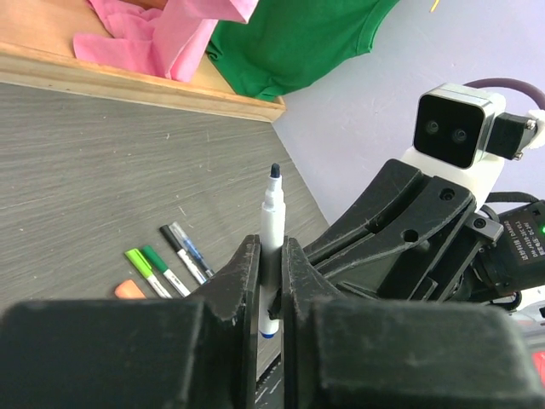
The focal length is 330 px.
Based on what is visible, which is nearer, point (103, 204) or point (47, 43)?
point (103, 204)

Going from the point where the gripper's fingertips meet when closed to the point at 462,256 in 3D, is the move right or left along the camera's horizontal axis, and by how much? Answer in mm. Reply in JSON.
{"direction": "right", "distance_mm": 110}

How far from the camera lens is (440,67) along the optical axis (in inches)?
25.59

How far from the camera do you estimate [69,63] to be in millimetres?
417

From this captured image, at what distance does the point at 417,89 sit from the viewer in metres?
0.681

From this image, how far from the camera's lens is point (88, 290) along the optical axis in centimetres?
36.5

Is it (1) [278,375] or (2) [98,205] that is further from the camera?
(1) [278,375]

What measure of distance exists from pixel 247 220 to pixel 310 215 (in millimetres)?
208

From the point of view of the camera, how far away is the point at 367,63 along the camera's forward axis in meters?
0.716

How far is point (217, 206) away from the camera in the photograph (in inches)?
22.31

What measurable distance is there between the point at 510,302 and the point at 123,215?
43.6 cm

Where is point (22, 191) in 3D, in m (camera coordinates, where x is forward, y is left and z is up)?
(0.361, 0.274, 0.016)

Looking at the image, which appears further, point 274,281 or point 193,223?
point 193,223

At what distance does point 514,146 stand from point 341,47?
1.717ft

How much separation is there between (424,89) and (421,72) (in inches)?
1.34

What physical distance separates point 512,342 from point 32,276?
15.99 inches

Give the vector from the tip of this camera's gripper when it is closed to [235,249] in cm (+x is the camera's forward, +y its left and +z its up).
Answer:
(40.3, 5.9, -5.4)

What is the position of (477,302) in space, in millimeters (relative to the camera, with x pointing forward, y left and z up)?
(265, -164, -77)

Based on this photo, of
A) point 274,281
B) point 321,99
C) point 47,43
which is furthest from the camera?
point 321,99

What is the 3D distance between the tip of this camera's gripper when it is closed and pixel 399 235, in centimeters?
7.1

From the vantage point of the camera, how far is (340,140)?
2.596ft

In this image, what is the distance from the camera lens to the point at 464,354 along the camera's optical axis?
0.103 ft

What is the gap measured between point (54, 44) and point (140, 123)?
15.2 cm

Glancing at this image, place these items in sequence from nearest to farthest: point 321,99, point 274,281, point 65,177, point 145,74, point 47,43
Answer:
point 274,281
point 65,177
point 47,43
point 145,74
point 321,99

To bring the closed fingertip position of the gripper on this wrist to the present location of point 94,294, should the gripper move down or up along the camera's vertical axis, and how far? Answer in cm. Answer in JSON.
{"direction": "down", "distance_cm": 8.1}

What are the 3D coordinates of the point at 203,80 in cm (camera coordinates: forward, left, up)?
(68.9, 14.5, 26.0)

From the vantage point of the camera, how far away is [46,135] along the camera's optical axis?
1.337ft
